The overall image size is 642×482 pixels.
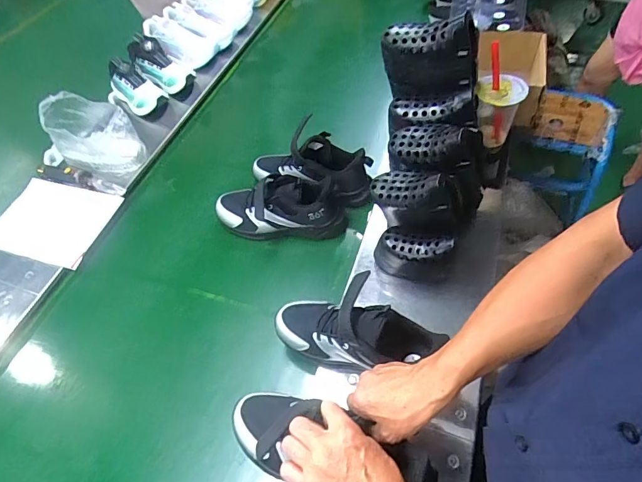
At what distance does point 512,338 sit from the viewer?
0.394m

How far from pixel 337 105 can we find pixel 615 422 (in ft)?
3.154

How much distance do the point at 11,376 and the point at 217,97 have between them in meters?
0.848

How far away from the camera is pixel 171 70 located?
3.537 feet

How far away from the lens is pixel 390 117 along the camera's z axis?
2.314ft

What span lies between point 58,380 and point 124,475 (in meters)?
0.212

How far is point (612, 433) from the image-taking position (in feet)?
0.822

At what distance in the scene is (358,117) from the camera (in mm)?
1107

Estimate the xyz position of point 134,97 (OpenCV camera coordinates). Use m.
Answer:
(-0.487, -0.375, 1.042)

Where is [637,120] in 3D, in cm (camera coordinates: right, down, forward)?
(117.7, -44.9, 154.6)

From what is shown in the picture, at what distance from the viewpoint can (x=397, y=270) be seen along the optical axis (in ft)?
2.289

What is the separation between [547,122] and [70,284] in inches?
46.30

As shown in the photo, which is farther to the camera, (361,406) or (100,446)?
(100,446)

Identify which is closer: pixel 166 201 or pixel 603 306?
pixel 603 306

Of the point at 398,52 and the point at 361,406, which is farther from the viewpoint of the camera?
the point at 398,52

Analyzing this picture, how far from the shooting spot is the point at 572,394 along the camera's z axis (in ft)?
0.967

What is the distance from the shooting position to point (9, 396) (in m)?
0.670

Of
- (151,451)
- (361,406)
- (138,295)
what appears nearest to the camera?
(361,406)

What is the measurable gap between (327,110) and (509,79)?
1.597 ft

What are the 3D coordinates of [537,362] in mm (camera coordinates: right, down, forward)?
(203, 114, 389)

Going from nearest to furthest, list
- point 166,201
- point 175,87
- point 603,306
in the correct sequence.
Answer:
point 603,306 → point 166,201 → point 175,87

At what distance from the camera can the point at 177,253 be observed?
2.756 feet

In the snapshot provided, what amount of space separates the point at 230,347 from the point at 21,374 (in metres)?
0.361
